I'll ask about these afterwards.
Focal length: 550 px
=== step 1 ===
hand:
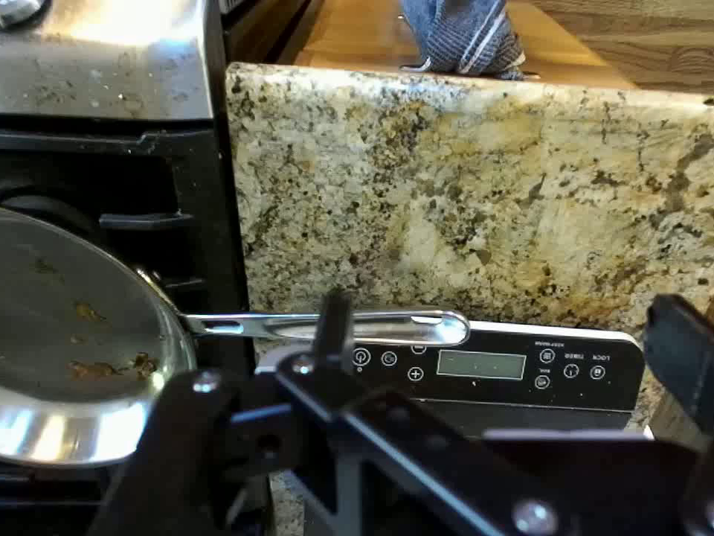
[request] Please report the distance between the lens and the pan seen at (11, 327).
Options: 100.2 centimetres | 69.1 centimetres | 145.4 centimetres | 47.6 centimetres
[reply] 47.6 centimetres
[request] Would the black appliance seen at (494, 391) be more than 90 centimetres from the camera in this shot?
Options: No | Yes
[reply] No
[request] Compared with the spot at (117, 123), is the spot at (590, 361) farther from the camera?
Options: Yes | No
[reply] Yes
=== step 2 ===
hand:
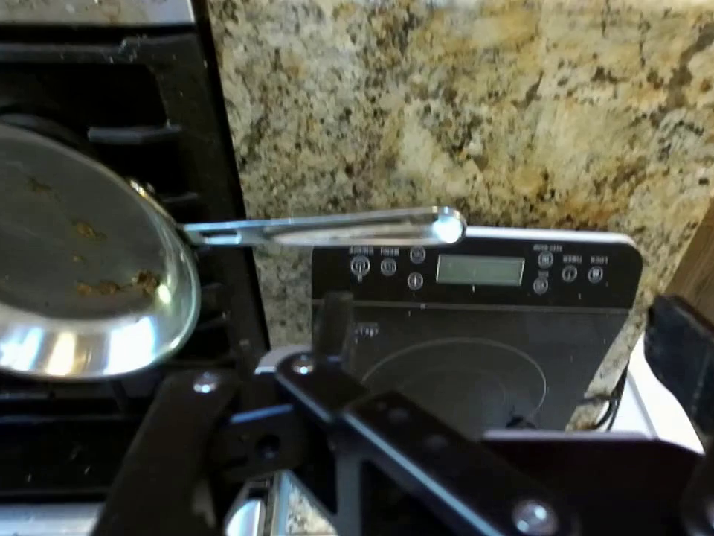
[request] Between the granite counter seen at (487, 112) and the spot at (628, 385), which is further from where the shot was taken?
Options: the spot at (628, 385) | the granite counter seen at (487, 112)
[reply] the spot at (628, 385)
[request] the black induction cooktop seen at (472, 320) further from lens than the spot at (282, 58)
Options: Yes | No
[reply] Yes
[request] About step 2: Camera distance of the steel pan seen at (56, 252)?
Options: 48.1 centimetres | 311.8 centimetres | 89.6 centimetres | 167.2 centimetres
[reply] 48.1 centimetres
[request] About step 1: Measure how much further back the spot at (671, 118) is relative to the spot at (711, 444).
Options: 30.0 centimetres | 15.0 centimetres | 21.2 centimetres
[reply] 30.0 centimetres
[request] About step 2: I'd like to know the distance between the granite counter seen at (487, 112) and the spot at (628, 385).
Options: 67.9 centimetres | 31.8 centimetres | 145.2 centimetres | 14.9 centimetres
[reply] 67.9 centimetres
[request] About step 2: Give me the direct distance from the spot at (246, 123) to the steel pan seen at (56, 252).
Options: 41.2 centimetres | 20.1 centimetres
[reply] 20.1 centimetres
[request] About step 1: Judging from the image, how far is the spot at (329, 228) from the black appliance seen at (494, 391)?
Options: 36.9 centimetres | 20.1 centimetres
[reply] 20.1 centimetres
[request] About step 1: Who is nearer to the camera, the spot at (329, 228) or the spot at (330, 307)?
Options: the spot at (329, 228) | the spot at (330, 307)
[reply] the spot at (330, 307)
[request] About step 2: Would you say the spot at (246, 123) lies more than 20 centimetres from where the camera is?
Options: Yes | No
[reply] Yes
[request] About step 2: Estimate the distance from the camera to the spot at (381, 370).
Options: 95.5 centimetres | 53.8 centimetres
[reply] 53.8 centimetres
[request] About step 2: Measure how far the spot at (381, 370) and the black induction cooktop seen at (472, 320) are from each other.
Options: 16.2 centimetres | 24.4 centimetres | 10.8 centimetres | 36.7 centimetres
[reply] 10.8 centimetres
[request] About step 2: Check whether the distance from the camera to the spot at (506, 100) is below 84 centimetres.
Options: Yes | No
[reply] Yes
